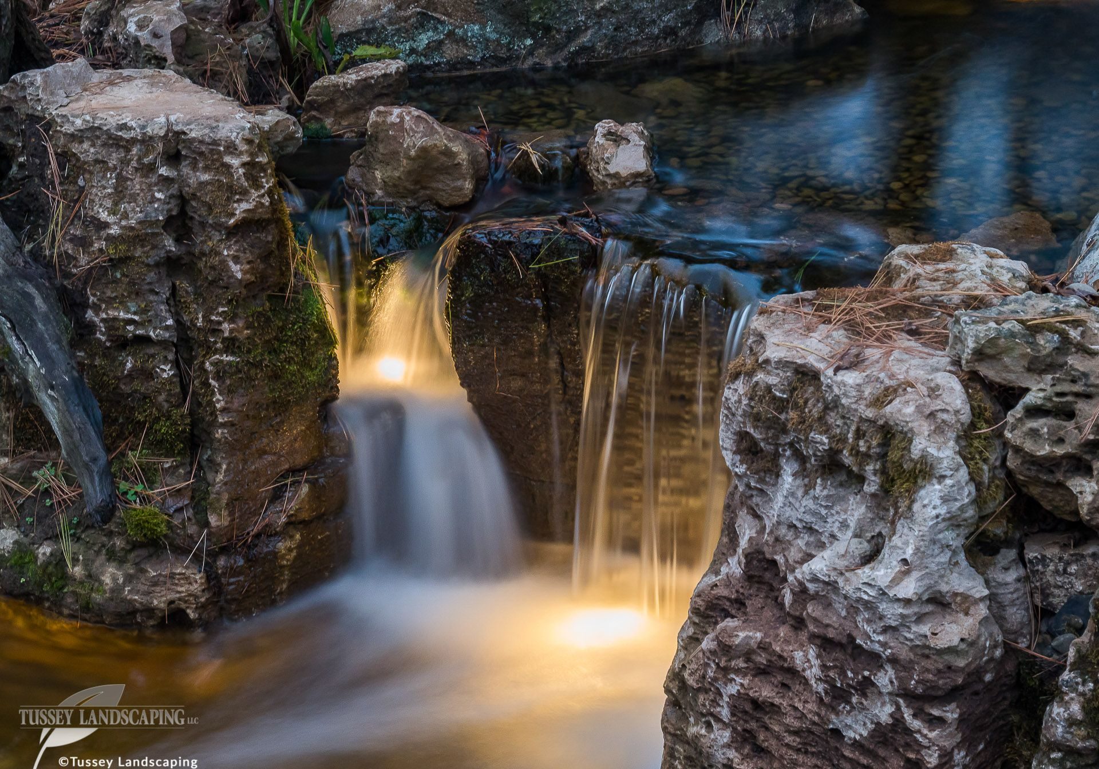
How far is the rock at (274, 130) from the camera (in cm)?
502.7
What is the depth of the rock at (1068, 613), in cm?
221.3
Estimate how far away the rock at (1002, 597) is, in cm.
224.0
